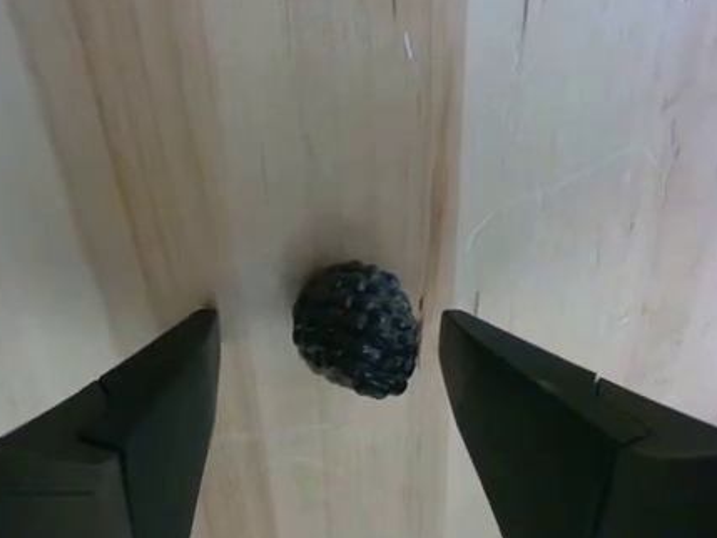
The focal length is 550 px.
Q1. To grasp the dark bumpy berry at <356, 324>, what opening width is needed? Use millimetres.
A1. about 24 millimetres

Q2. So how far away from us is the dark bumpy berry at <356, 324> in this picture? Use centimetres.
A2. about 9 centimetres

